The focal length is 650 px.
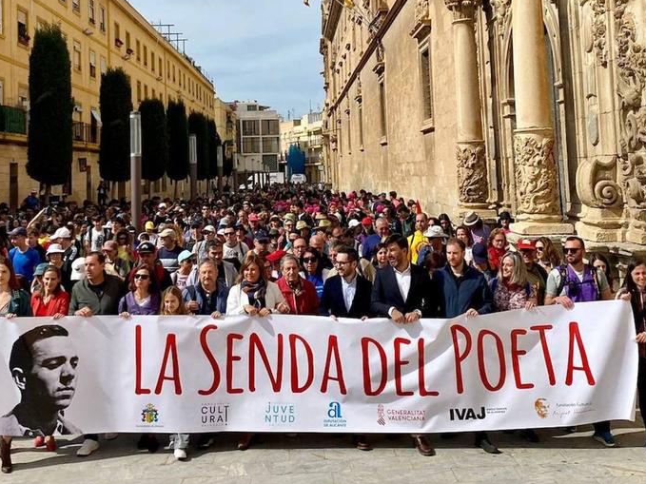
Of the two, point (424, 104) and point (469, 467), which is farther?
point (424, 104)

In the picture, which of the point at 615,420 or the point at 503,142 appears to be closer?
the point at 615,420

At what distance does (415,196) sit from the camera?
66.1ft

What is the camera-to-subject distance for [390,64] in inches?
958

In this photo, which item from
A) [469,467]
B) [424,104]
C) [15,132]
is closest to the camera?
[469,467]

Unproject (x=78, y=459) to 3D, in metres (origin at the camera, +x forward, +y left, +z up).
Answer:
(5.08, 1.92, -1.71)

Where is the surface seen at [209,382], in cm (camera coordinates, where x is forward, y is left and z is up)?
(524, 91, -114)

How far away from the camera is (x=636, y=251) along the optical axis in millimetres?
7492

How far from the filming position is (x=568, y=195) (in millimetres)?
11726

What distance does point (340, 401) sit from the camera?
522cm

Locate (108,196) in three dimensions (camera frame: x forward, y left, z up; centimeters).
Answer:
(3826, 1261, 269)

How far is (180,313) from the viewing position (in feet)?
17.6

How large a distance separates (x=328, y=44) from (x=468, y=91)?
47.0m

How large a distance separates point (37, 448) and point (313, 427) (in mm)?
2296

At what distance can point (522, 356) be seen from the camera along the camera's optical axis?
5.24 metres

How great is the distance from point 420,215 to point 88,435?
254 inches

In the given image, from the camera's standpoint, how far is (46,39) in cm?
2401

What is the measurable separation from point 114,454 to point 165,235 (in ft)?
11.9

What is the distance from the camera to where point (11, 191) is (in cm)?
2560

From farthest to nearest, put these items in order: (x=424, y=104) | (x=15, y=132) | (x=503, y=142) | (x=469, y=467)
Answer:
(x=15, y=132) → (x=424, y=104) → (x=503, y=142) → (x=469, y=467)

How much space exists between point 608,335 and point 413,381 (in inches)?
62.0

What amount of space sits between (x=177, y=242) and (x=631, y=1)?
6493mm

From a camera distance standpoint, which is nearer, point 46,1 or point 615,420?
point 615,420
